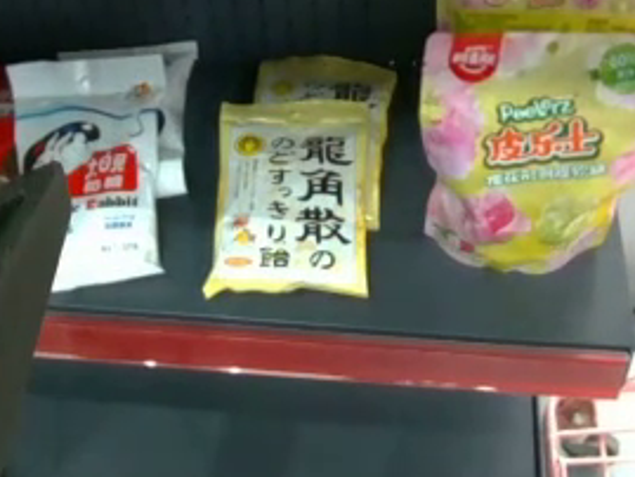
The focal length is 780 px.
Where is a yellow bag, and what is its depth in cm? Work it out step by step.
Location: (296, 145)
Edges: (217, 197), (361, 199)
Apparent size = √((361 − 217)² + (199 − 197)²) = 144 px
Physical size ≈ 12.2 cm
Distance from the camera = focal length × physical size ÷ apparent size = 780 × 12.2 ÷ 144 = 66.1 cm
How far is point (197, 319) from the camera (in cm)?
62.1
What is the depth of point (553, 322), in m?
0.607
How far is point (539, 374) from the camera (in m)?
0.602
